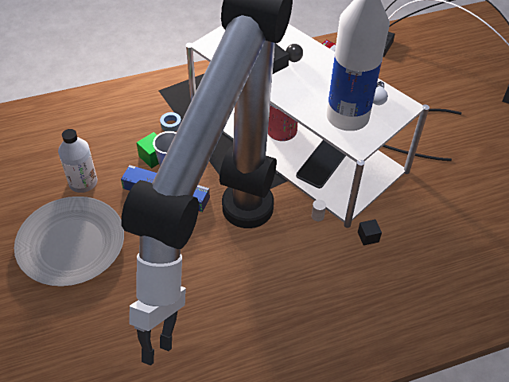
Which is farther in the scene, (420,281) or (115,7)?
(115,7)

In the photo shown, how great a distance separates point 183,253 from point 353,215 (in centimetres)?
37.6

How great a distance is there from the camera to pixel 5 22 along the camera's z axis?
2.825 m

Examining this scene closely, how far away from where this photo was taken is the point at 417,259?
1.381m

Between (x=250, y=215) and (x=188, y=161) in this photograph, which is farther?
(x=250, y=215)

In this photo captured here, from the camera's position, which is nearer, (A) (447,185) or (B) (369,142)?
(B) (369,142)

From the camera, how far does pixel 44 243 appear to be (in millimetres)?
1385

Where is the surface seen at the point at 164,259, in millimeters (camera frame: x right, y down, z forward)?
(-141, 107, 1034)

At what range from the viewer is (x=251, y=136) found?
1.242 metres

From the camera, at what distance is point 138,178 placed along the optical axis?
145.8cm

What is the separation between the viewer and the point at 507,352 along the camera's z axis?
1.917 metres

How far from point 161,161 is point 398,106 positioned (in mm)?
520

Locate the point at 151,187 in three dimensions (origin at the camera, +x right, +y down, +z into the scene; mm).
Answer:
(-159, -6, 1027)

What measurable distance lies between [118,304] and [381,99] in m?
0.666

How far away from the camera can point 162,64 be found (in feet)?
8.778

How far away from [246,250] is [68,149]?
16.82 inches

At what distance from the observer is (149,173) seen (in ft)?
4.817
